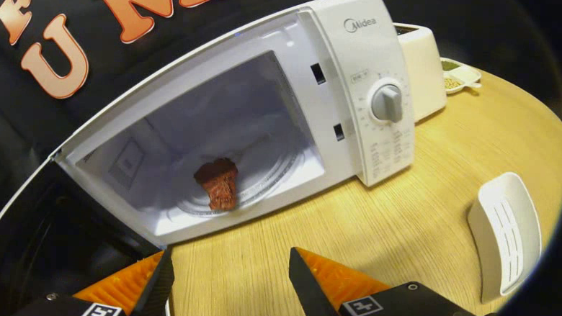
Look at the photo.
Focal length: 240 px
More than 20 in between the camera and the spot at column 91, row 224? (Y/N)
N.

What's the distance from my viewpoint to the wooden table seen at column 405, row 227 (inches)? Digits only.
9.3

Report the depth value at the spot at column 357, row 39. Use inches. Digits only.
6.6

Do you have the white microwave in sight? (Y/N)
Y.

